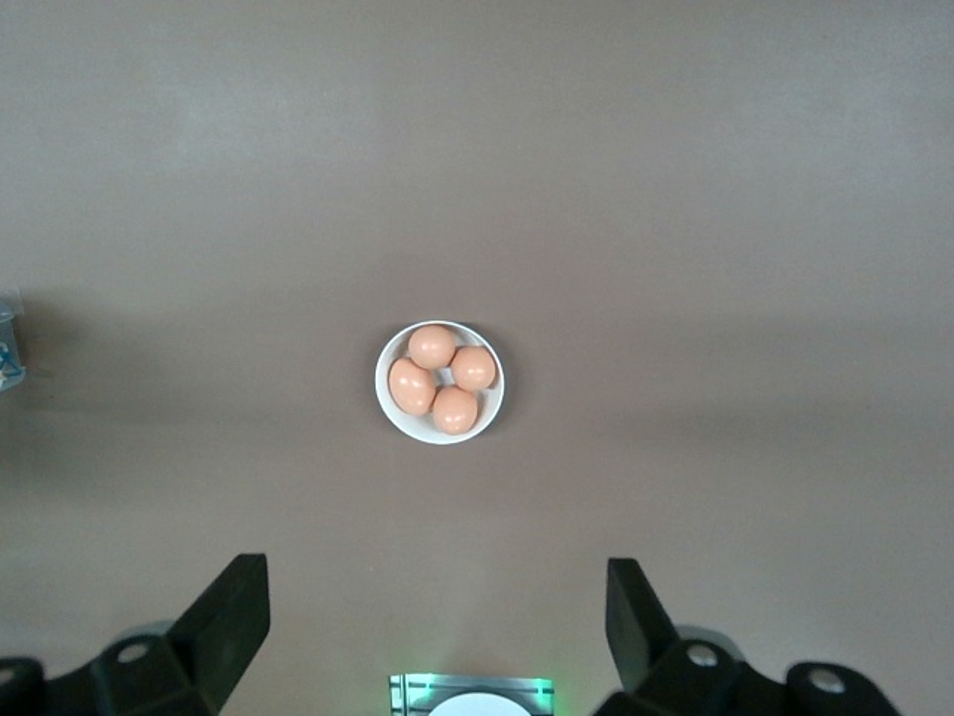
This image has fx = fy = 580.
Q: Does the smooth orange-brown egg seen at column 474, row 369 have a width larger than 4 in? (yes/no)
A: no
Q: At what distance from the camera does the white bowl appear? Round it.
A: 22 in
